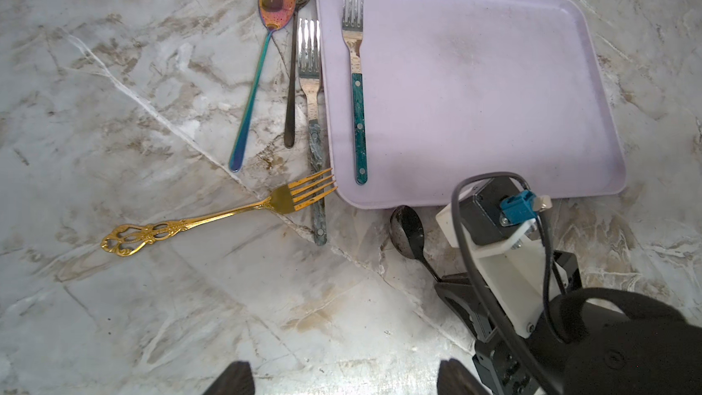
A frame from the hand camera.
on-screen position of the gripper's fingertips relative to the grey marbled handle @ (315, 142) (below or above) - Below.
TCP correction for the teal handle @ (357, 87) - Right by 1 centimetre / up by 7 centimetres.
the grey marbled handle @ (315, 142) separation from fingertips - 22 centimetres.
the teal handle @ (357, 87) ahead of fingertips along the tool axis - 26 centimetres.
